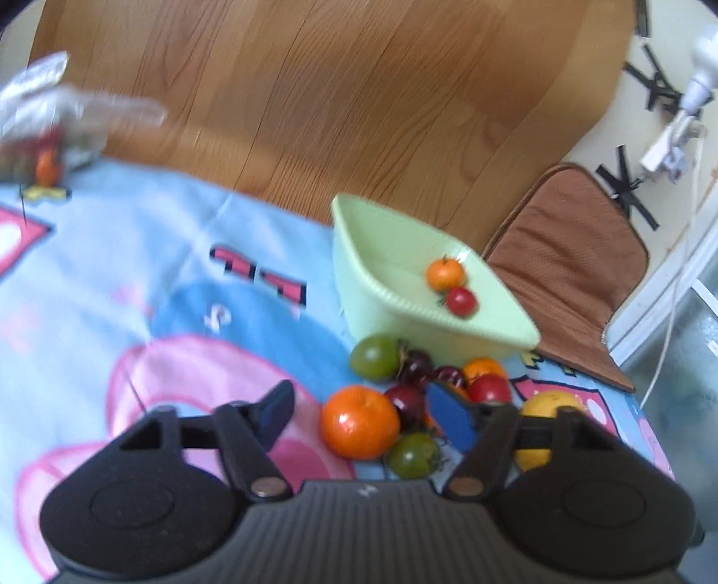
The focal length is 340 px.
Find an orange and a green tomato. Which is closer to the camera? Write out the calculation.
Orange: at (360, 420), depth ≈ 14.8 cm
Green tomato: at (375, 357), depth ≈ 19.5 cm
Comparison: 14.8 < 19.5
Answer: orange
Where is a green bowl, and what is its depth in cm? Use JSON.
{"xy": [385, 250], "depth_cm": 34.0}
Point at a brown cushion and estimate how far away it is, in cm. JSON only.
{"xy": [566, 250], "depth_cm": 44.3}
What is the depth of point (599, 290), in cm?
50.8
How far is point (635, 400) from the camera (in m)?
0.44
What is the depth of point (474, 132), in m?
0.34
